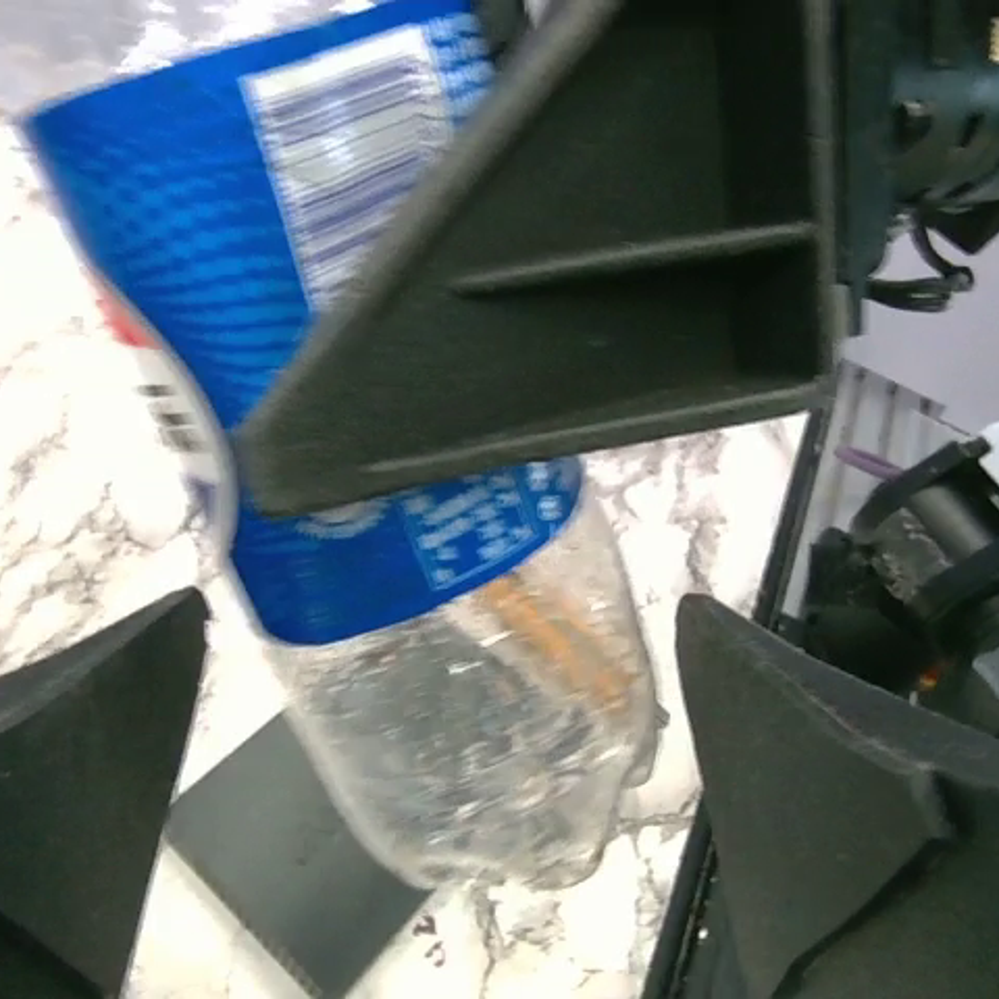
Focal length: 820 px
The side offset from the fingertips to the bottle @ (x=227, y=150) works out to 0.022m to the left.
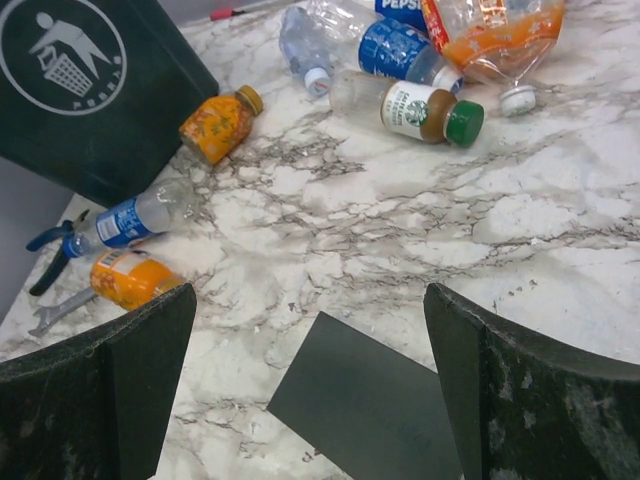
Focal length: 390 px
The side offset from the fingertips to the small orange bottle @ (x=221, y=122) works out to 0.126m to the left.
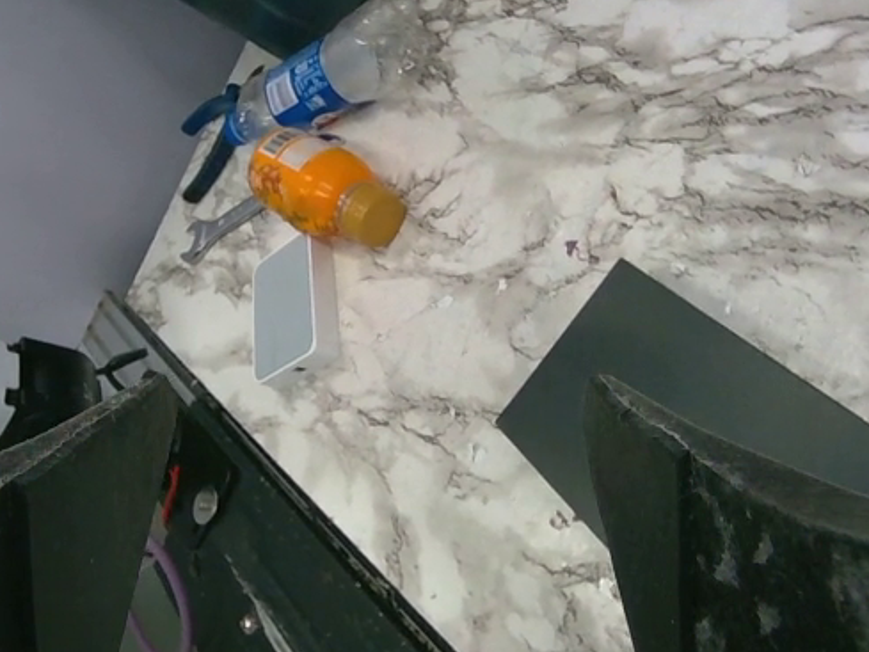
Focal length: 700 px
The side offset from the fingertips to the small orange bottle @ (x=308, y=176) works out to 0.055m to the left.
